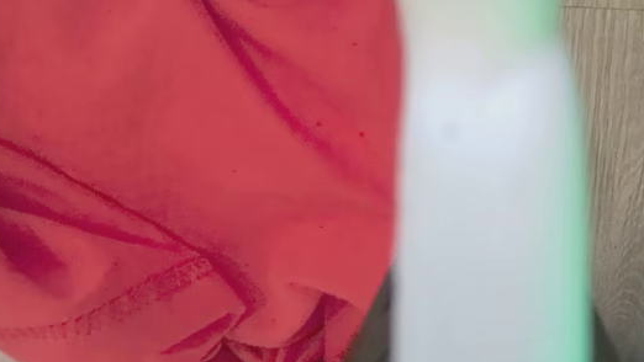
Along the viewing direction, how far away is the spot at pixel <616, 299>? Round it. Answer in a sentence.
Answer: The camera is 39 cm from the spot at pixel <616, 299>.
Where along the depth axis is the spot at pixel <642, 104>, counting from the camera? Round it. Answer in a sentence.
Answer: I'd say 33 cm.
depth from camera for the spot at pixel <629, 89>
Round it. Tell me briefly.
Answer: Roughly 32 cm.
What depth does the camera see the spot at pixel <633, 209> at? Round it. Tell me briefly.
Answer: Roughly 36 cm from the viewpoint.
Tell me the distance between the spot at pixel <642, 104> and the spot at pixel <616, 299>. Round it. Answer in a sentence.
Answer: I get 14 cm.
